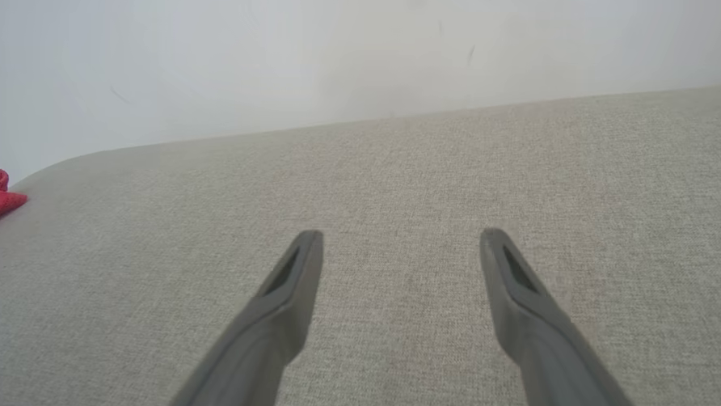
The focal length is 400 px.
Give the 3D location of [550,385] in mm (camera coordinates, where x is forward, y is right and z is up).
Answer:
(64, 32, -31)

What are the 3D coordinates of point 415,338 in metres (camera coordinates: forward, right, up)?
(0.159, 0.022, -0.055)

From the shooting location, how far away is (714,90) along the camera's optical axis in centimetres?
25.4

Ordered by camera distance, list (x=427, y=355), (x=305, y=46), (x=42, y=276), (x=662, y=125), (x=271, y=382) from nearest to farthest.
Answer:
(x=271, y=382)
(x=427, y=355)
(x=662, y=125)
(x=42, y=276)
(x=305, y=46)

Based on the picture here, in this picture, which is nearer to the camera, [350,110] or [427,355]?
[427,355]

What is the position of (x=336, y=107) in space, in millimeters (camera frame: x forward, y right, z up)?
(539, -31, 128)

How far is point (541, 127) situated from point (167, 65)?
0.528 meters

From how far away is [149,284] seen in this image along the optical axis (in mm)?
238

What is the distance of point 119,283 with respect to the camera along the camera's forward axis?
0.810 ft

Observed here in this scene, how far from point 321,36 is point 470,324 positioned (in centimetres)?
42.4

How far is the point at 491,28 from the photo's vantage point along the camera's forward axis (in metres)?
0.415

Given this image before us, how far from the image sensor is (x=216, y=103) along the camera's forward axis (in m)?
0.602

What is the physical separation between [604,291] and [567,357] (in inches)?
4.02

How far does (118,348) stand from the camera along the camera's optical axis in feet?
0.676

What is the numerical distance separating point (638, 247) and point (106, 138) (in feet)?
2.622

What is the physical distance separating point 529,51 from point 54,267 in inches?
18.16

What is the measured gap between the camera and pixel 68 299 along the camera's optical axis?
0.250 m

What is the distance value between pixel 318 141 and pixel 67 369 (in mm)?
218

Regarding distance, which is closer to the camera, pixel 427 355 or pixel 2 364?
pixel 427 355

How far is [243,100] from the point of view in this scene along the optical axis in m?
0.582

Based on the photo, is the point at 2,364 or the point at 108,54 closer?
the point at 2,364

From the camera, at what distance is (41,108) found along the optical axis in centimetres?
72.9

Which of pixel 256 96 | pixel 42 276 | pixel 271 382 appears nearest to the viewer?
pixel 271 382
